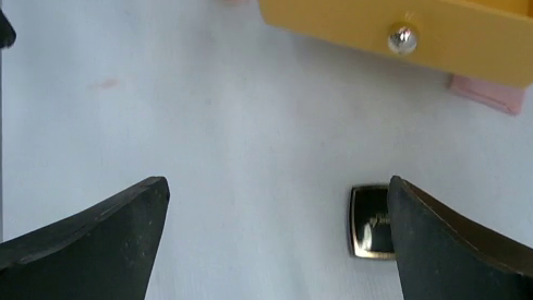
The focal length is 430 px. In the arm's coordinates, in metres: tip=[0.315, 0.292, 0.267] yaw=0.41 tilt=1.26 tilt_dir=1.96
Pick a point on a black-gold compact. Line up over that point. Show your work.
Black-gold compact: at (367, 216)
Where the gripper would land: (275, 262)
Gap right in the picture ~ 0.080 m
Gap up in the picture ~ 0.037 m
Picture right, in the arm's axes = (cos(yaw), sin(yaw)) = (cos(0.41), sin(0.41)) = (0.917, 0.399)
Picture up, in the arm's axes = (-sin(yaw), cos(yaw)) = (-0.399, 0.917)
Move = gap right * picture right + gap up * picture up = 0.080 * (0.917, 0.399) + 0.037 * (-0.399, 0.917) = (0.059, 0.066) m
Goal = tip + move = (0.315, 0.292) + (0.059, 0.066) = (0.374, 0.358) m
Length of the move = sqrt(0.059**2 + 0.066**2) = 0.089 m
Lined up to begin with (within 0.02 m)? 0.089 >= 0.02, so no
